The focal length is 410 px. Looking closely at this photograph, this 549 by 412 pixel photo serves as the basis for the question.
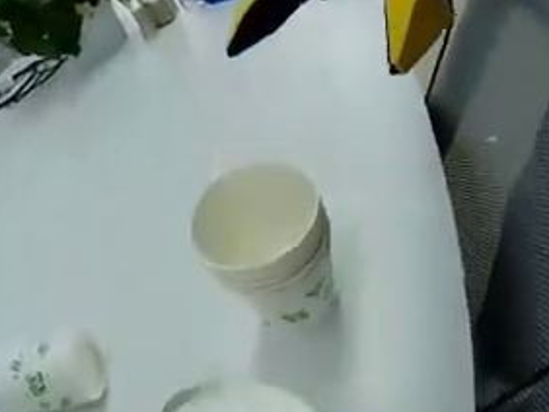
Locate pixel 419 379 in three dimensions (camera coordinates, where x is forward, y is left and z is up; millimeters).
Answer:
(236, -95, -108)

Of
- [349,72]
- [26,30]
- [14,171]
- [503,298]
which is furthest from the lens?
[26,30]

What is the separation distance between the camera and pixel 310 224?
19.7 cm

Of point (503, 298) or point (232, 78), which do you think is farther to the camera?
point (232, 78)

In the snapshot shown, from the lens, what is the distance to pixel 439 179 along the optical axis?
0.328 meters

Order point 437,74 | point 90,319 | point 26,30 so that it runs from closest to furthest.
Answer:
point 90,319
point 437,74
point 26,30

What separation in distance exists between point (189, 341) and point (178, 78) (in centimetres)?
41.3

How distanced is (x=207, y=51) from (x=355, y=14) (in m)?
0.234

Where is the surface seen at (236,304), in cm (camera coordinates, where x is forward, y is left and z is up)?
(31.1, 2.9, -7.6)

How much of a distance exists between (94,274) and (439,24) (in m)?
0.364

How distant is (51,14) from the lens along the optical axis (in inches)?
24.84

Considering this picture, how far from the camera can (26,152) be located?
2.043 ft

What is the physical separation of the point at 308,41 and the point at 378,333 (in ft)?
1.346

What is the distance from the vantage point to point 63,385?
0.252m

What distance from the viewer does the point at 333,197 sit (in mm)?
350

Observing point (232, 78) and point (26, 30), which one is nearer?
point (232, 78)

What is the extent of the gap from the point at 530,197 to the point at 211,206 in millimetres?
244

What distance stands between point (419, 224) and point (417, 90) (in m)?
0.172

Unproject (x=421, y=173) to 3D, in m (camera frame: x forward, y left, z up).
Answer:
(0.338, -0.126, 0.029)

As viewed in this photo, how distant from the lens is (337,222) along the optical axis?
0.332 meters

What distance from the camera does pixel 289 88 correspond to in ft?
1.555

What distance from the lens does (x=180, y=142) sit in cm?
47.1

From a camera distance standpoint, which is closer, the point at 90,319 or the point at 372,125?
the point at 90,319
